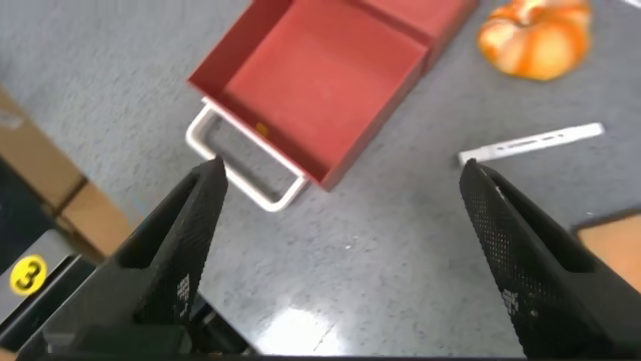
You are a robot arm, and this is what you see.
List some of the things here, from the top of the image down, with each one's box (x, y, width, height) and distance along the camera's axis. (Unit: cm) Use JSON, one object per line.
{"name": "orange pumpkin", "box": [478, 0, 113, 80], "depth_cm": 32.8}
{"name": "red drawer box", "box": [189, 0, 287, 191], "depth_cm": 39.6}
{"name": "cardboard box", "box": [0, 87, 133, 173], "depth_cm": 46.1}
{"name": "white marker", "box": [459, 123, 146, 42], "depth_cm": 32.8}
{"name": "cardboard box", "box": [577, 213, 64, 80], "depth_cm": 29.6}

